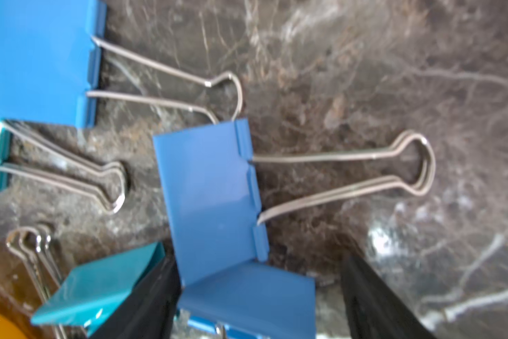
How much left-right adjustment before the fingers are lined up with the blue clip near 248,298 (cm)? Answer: For the fingers to line up with the blue clip near 248,298, the hand should shift 0.4 cm left.
